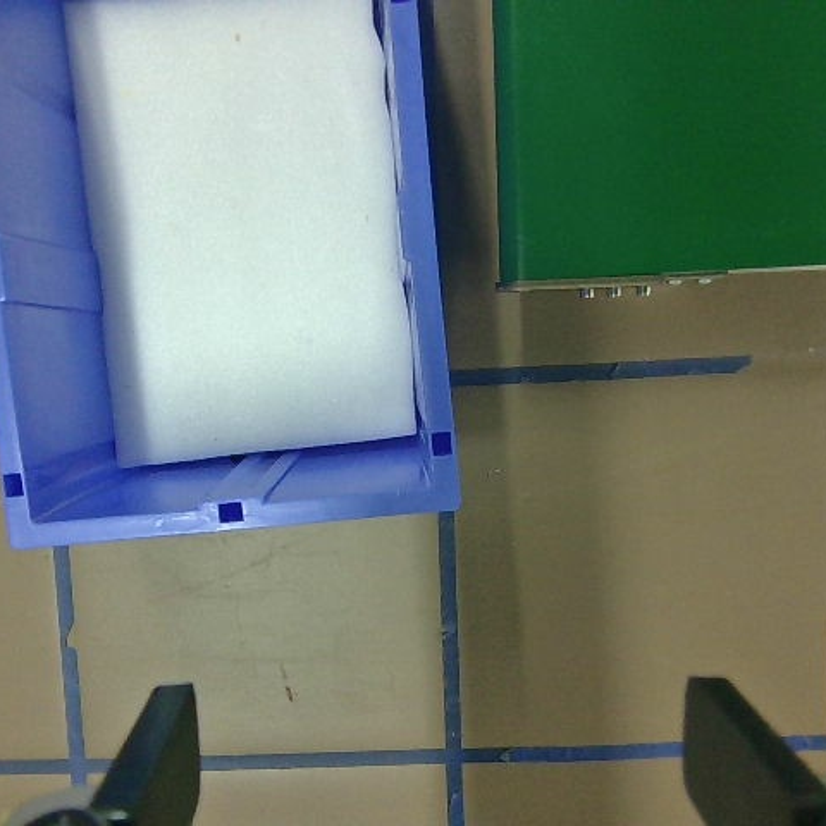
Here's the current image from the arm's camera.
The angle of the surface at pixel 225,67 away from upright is 90 deg.
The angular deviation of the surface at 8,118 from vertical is 2 deg.
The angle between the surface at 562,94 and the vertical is 89 deg.
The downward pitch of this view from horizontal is 84 deg.
